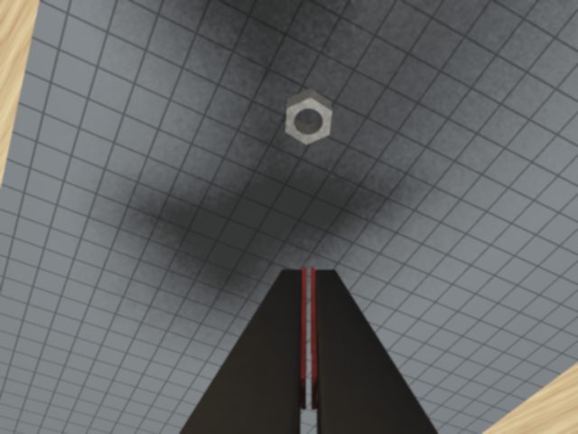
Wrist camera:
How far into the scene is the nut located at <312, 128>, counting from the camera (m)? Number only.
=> 0.192
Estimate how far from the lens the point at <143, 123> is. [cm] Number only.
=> 19.7
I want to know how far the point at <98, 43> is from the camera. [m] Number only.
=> 0.179
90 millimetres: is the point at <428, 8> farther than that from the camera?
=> Yes.
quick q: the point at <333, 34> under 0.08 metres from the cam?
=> No.
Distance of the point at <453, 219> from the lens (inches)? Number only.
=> 8.7
